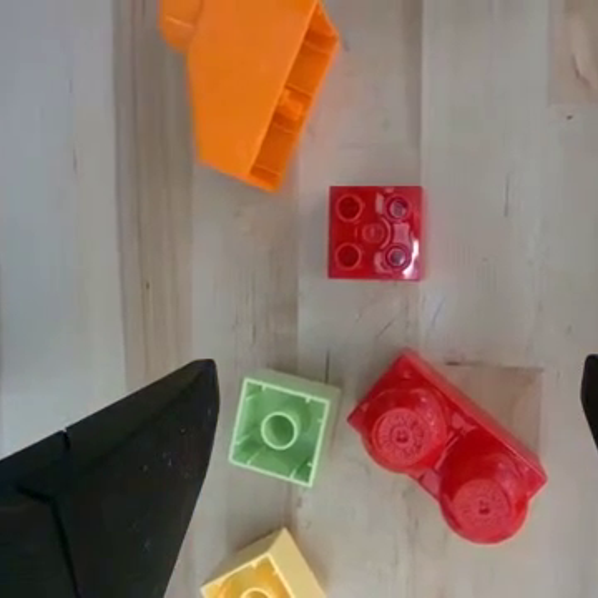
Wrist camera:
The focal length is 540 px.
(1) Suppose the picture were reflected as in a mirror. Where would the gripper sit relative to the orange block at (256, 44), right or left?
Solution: Left
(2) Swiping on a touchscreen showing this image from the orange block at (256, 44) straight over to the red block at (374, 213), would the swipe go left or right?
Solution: Right
